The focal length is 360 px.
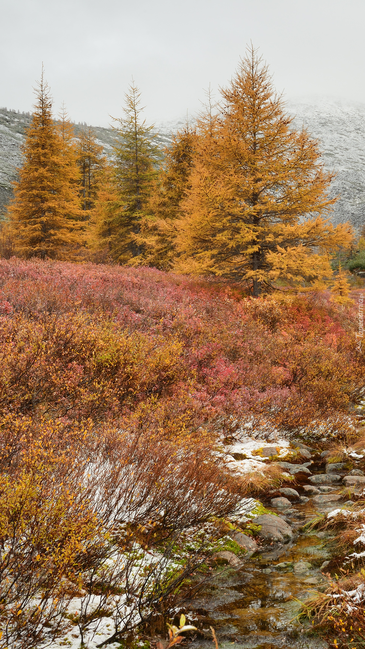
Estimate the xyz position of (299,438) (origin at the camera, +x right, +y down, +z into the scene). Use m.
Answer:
(2.48, 2.42, 7.68)

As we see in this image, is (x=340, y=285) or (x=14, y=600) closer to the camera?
(x=14, y=600)

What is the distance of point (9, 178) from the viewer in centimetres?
5984

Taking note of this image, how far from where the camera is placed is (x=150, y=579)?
2.96 metres

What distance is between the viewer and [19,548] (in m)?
2.45

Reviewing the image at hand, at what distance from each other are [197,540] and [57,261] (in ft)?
45.4

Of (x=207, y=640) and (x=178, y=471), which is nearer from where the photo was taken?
(x=207, y=640)

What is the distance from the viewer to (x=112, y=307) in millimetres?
9211

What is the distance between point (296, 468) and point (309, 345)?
4462 mm

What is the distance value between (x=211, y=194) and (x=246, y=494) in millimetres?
10100

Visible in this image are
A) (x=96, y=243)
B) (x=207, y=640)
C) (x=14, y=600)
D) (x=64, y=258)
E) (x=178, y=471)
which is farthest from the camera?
(x=96, y=243)

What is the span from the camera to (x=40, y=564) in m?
2.35

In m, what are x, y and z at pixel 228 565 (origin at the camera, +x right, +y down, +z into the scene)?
(0.47, 2.42, 3.64)

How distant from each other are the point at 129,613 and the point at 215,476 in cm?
186

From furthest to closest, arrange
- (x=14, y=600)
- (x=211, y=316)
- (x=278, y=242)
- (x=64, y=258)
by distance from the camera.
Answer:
(x=64, y=258) > (x=278, y=242) > (x=211, y=316) > (x=14, y=600)

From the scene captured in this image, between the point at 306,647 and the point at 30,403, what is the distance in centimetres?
394

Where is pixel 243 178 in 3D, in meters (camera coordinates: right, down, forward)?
(2.16, -5.14, 12.75)

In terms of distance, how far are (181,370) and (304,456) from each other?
279 centimetres

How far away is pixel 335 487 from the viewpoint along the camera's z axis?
5.50 metres

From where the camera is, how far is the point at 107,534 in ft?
9.07

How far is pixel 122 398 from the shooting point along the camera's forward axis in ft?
19.5

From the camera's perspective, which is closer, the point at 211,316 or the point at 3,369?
the point at 3,369

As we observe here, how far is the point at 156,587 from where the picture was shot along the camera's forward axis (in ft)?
9.12
